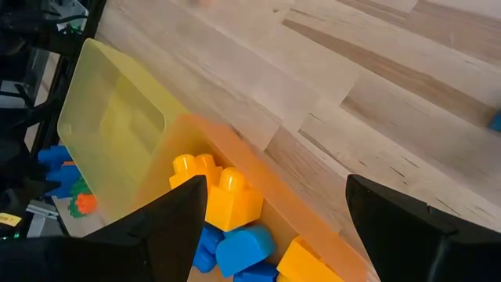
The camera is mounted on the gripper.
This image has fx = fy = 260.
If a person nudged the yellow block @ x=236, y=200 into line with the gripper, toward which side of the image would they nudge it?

Right

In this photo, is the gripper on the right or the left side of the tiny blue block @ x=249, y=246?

Right

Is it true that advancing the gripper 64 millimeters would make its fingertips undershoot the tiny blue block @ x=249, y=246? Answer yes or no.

Yes

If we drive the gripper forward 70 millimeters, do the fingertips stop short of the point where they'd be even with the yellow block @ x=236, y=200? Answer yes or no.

Yes

